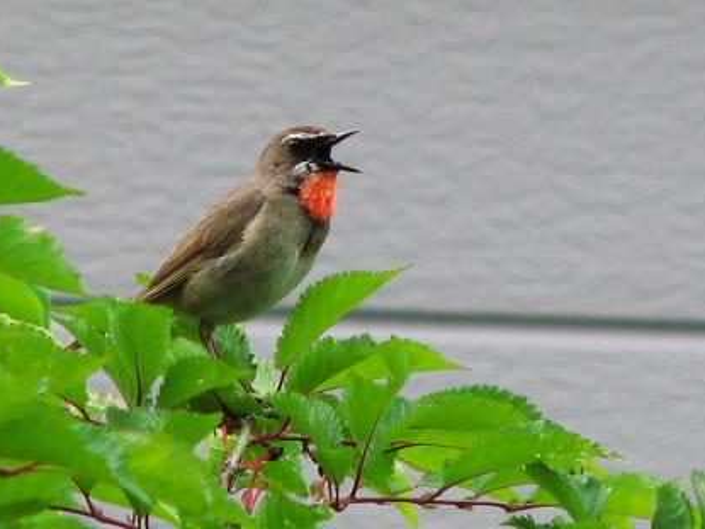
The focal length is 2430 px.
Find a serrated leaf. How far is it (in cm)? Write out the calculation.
Position in the image: (518, 449)
Opposite edges: (447, 466), (597, 444)
Size in the image = sqrt((597 - 447)^2 + (466 - 444)^2) = 152 px
Physical size ≈ 6.8 cm
Depth = focal length * physical size / size in the image = 2430 * 6.8 / 152 = 108.7 cm
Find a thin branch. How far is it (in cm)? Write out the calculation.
Position in the image: (439, 502)
Opposite edges: (333, 504), (552, 506)
Size in the image = sqrt((552 - 333)^2 + (506 - 504)^2) = 219 px
Physical size ≈ 10.1 cm
Depth = focal length * physical size / size in the image = 2430 * 10.1 / 219 = 112.1 cm
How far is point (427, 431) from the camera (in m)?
1.11
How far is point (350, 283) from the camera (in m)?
1.15
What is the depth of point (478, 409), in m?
1.10
